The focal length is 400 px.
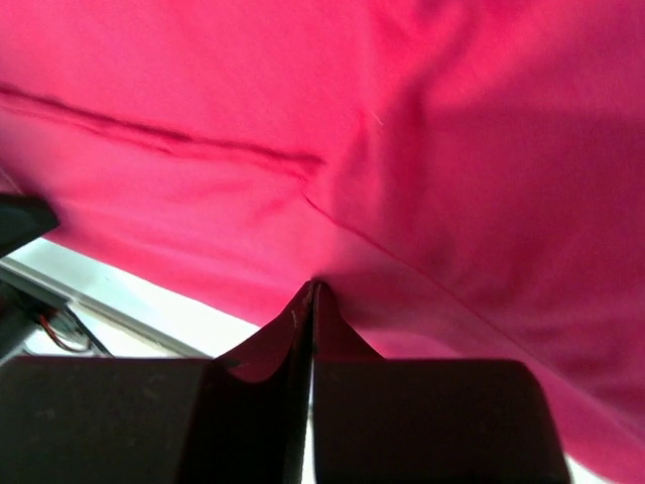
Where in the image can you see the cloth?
[423, 150]

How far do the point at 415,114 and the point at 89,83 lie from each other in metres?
0.112

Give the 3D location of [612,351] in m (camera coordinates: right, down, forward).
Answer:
(0.068, 0.027, 0.095)

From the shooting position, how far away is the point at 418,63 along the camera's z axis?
76mm

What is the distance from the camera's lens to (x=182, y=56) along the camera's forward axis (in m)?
0.104

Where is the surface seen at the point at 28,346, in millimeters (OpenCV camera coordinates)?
(-379, 134, 490)

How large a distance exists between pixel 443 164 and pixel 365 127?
0.064 ft

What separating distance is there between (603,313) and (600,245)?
0.019m

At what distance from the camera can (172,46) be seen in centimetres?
10.4

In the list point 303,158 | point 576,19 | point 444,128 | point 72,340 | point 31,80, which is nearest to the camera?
point 576,19

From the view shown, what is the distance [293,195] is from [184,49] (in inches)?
1.88

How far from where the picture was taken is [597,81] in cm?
6.5

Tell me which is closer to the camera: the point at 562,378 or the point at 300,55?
the point at 300,55

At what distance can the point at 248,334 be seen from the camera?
0.210 m

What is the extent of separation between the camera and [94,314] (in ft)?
1.018

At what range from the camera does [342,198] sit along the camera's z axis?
10.5cm

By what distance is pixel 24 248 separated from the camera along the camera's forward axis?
11.78 inches
